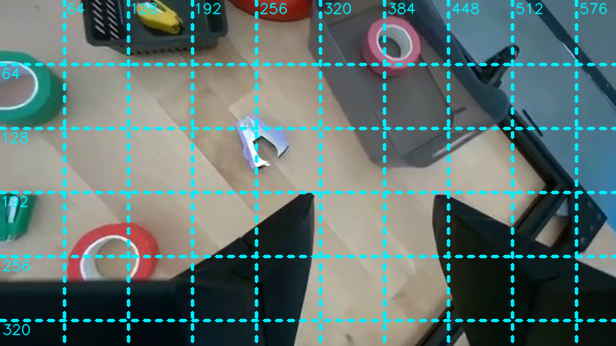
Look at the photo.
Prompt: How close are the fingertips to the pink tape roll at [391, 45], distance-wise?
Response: 33.3 centimeters

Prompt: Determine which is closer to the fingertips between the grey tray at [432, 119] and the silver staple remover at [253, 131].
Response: the silver staple remover

